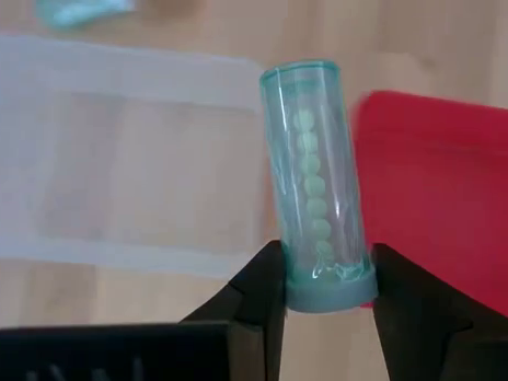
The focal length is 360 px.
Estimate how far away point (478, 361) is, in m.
0.053
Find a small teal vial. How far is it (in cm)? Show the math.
Location: (313, 174)
Opposite edges: (302, 61), (333, 311)
Apparent size = √((333 − 302)² + (311 − 61)²) = 252 px
Real size ≈ 6.8 cm
Depth = focal length × real size / apparent size = 360 × 6.8 / 252 = 9.7 cm
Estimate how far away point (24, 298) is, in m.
0.253
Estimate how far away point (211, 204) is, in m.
0.266
